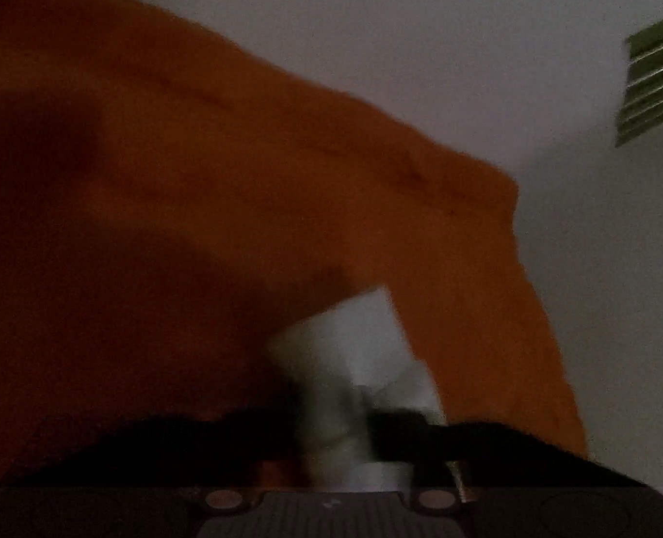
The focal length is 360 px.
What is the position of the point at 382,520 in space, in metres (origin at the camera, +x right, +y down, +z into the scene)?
(0.009, 0.041, 0.049)

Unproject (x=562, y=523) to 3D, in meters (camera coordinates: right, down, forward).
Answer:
(0.041, 0.043, 0.042)

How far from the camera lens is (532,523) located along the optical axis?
0.044 meters

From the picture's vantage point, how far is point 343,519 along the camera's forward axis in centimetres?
5.0

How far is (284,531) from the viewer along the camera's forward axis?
4.7 centimetres

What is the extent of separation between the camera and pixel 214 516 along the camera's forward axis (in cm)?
4.9

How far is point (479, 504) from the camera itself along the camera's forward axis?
52 millimetres

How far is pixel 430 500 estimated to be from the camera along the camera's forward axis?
0.053 metres

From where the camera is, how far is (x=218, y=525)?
1.84 inches

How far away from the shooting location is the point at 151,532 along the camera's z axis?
4.3 cm

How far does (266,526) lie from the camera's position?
0.156ft

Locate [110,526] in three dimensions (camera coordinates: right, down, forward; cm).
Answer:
(-3.8, 4.2, 4.2)
